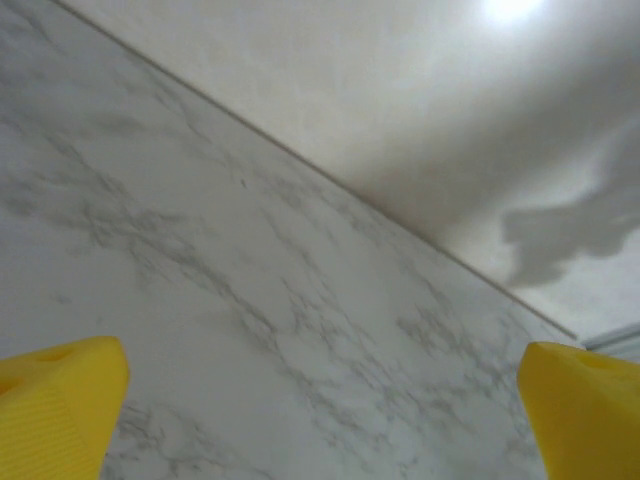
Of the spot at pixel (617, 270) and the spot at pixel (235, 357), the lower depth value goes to the spot at pixel (235, 357).
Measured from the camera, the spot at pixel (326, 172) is 515 mm away.
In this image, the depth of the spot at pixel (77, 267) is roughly 264 mm.
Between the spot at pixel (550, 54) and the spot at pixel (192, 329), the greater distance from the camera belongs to the spot at pixel (550, 54).
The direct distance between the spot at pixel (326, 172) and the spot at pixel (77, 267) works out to 324 mm.
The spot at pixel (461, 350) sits 499 mm from the camera.
